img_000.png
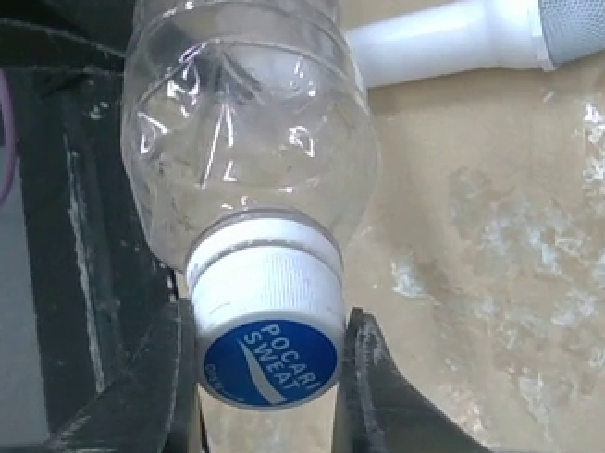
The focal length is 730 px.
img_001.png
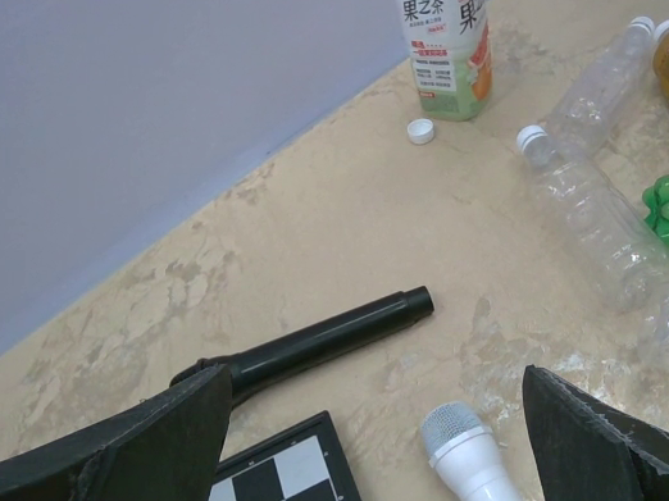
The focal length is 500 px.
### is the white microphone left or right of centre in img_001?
Right

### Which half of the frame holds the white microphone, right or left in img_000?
Right

